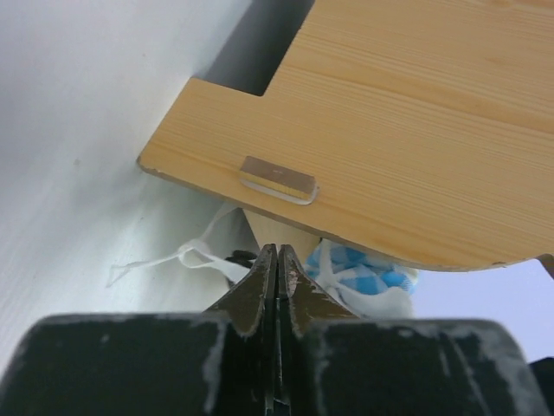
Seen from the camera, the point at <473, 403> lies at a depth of 3 cm.
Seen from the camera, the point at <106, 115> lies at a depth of 15 cm.
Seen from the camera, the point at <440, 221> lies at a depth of 15 cm.
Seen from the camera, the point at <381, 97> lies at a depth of 18 cm.
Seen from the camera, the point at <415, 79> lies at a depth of 19 cm.
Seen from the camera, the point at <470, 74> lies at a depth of 19 cm.
